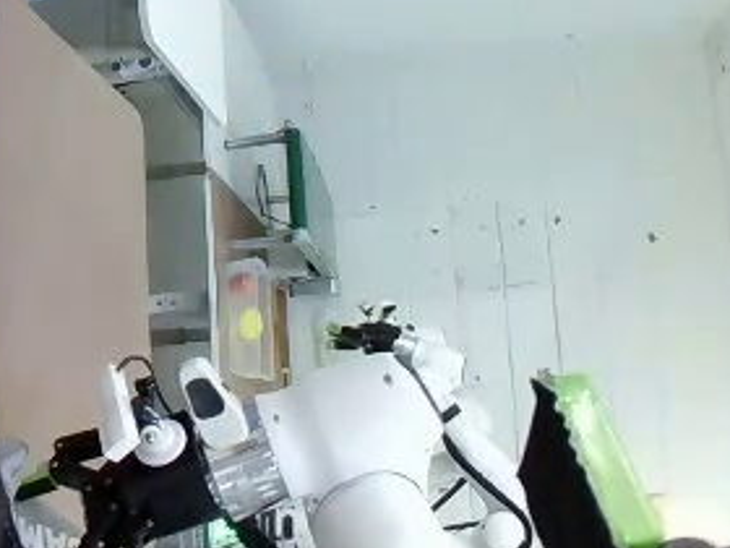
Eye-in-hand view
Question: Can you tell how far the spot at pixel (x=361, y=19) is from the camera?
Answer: About 356 cm.

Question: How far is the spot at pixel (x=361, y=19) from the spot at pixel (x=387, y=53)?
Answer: About 26 cm.

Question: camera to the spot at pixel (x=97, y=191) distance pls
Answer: About 106 cm.

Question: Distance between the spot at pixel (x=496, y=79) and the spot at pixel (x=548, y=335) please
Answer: About 104 cm.

